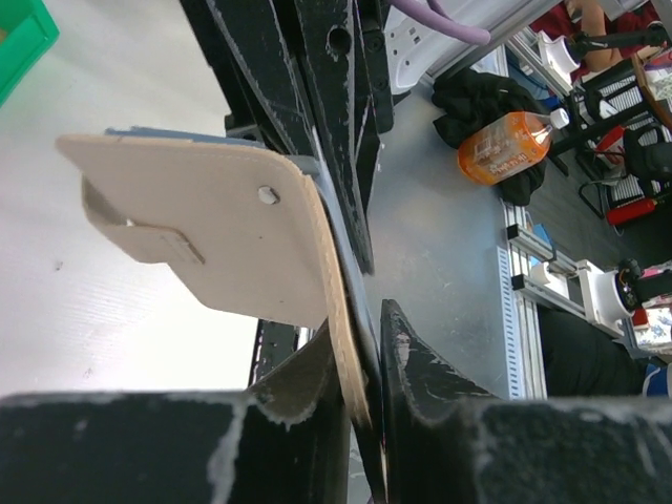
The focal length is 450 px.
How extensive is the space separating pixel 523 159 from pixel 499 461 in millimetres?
843

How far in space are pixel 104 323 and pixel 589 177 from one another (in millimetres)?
4387

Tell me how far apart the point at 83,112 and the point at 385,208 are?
40.1 cm

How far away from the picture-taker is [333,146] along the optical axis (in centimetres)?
15.7

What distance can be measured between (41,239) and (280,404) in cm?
40.5

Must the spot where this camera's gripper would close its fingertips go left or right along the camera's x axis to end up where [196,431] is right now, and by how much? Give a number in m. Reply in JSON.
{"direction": "left", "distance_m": 0.020}

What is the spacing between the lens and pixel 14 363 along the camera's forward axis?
1.181 ft

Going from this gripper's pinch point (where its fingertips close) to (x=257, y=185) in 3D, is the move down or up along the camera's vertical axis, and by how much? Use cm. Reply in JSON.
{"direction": "up", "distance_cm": 3.6}

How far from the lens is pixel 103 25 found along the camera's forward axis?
0.497m

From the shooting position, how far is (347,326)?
0.310 feet

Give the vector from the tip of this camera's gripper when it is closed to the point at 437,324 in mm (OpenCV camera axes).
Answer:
(143, 91, 526)

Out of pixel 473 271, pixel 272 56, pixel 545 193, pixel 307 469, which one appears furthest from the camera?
pixel 545 193

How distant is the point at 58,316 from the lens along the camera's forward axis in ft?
1.270

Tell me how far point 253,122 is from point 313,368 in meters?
0.143

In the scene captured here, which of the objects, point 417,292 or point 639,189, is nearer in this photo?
point 417,292

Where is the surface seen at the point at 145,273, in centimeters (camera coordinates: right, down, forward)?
(-17.8, 2.0, 44.1)

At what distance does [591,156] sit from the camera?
3912 millimetres

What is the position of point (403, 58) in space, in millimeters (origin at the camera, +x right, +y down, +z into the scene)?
(78, -221, 511)

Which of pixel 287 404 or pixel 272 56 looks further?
pixel 272 56

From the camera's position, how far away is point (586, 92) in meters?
4.109

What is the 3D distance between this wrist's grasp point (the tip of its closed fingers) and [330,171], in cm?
5.0

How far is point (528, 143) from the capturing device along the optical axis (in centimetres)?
76.4

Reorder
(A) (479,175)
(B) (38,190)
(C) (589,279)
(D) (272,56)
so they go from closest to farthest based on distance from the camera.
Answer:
(D) (272,56), (B) (38,190), (A) (479,175), (C) (589,279)

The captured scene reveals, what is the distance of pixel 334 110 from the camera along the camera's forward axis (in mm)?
156

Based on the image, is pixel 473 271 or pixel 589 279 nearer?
pixel 473 271

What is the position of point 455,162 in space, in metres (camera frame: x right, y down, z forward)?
(0.230, -0.173, 0.858)

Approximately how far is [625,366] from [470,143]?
59.6 centimetres
